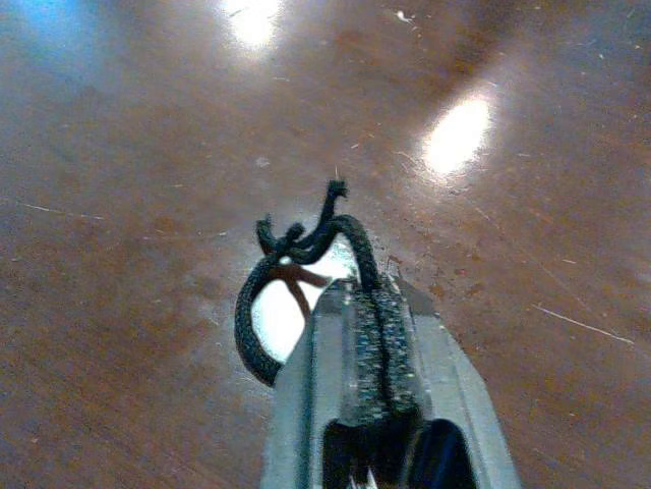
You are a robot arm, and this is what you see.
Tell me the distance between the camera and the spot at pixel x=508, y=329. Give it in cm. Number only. 13.7
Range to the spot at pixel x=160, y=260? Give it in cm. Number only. 14.1
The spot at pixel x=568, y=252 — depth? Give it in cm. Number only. 15.8
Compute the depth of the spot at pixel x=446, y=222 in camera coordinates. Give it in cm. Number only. 16.2
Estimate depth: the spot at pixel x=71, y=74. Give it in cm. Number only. 19.8
